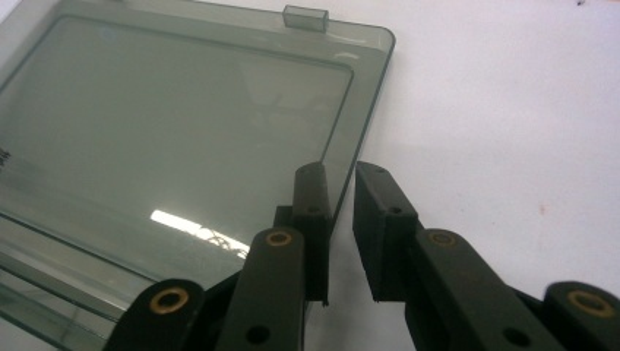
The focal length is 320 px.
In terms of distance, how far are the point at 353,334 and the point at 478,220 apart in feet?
0.204

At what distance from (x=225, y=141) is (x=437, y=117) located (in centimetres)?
8.7

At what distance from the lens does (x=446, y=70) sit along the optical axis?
132mm

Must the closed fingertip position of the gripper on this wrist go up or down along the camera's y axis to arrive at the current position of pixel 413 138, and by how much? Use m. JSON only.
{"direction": "up", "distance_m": 0.021}

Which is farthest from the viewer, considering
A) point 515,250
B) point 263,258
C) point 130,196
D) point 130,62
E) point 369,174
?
point 130,62

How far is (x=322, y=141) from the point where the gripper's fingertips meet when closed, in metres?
0.029

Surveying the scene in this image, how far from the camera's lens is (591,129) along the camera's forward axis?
0.382 feet

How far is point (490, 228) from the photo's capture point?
0.377ft

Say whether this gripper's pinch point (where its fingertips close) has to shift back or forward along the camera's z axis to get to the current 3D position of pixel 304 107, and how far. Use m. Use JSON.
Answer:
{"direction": "forward", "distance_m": 0.028}

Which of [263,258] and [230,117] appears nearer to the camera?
[263,258]

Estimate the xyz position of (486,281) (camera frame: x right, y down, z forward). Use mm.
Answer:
(32, 19, 57)

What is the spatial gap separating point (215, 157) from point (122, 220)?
0.156 ft

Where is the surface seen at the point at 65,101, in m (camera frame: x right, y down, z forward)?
(-0.128, -0.039, 0.166)

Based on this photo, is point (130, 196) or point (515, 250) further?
point (130, 196)

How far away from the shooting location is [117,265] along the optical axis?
125 mm

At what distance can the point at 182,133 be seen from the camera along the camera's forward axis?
0.143 meters

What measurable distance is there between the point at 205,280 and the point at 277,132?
65 millimetres

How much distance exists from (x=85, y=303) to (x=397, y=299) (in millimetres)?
122

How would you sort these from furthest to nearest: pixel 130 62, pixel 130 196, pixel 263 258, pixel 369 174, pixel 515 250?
pixel 130 62, pixel 130 196, pixel 515 250, pixel 369 174, pixel 263 258

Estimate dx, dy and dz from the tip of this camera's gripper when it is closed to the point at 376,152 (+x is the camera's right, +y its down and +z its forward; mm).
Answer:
(18, -16, 17)

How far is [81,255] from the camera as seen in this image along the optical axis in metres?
0.132

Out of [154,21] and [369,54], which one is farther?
[154,21]

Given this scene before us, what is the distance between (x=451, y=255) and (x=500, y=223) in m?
0.064

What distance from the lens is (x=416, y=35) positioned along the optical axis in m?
0.138

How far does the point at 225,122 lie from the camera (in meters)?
0.139

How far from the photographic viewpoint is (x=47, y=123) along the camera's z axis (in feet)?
0.538

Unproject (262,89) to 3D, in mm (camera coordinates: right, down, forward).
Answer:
(-22, -39, 146)
